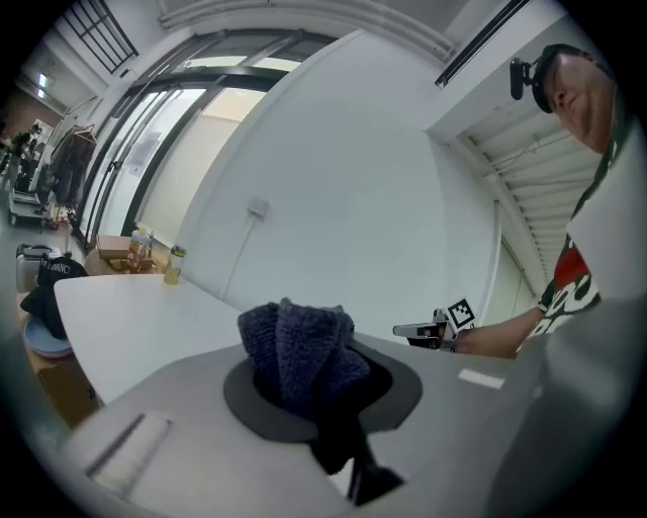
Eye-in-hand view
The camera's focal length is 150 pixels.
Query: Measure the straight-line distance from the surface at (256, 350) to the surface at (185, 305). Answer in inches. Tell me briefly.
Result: Estimated: 26.0 in.
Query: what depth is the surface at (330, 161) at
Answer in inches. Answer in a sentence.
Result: It's 30.7 in away.
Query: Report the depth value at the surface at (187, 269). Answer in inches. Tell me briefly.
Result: About 26.6 in.
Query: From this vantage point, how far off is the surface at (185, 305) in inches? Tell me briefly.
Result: Maybe 18.6 in.
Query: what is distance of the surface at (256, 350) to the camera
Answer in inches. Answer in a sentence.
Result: It's 2.5 in away.
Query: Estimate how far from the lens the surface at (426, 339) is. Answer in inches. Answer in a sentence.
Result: I'd estimate 11.4 in.
